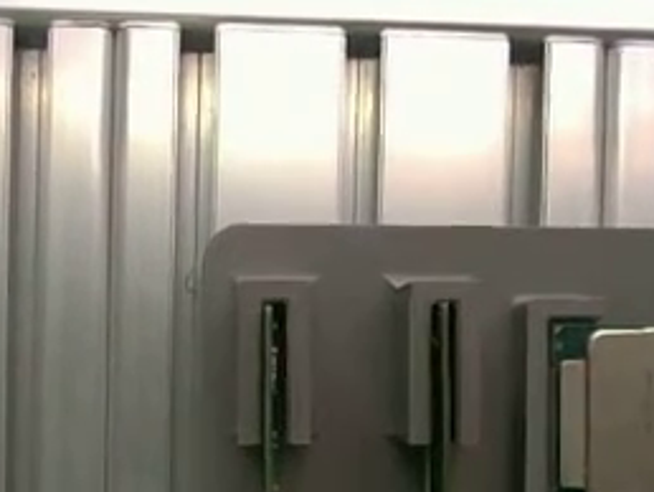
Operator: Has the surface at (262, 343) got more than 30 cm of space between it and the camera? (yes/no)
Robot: no
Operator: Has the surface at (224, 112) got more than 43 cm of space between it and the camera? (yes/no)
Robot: no
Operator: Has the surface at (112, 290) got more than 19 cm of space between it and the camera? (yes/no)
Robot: yes
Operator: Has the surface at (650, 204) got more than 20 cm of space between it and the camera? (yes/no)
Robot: yes
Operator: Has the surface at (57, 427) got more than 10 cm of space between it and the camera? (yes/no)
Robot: yes
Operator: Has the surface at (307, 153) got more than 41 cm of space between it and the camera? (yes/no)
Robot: no
